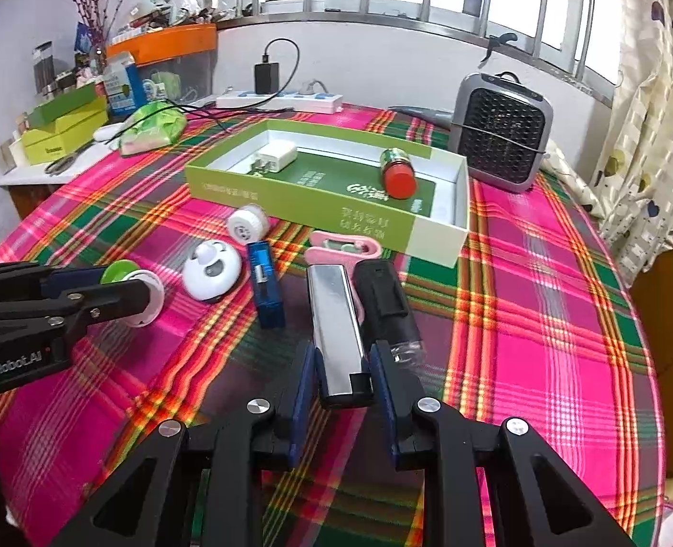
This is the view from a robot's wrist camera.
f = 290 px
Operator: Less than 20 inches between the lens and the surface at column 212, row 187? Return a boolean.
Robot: True
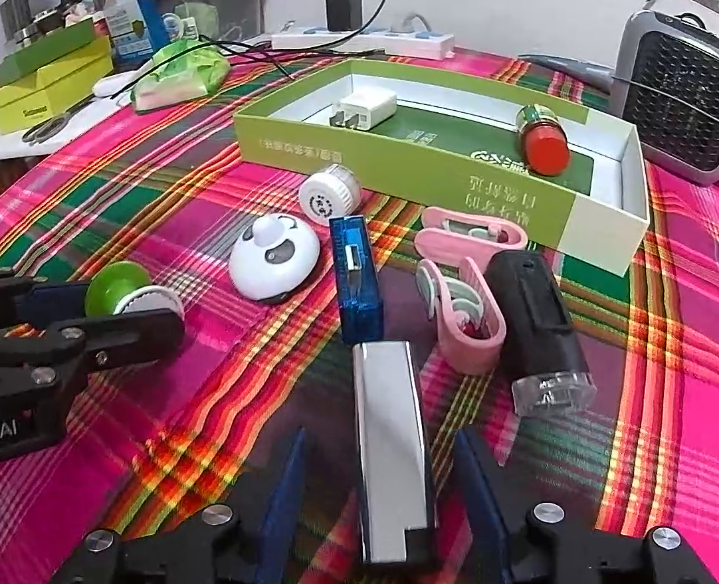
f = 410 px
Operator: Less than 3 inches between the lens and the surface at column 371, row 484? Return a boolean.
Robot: False
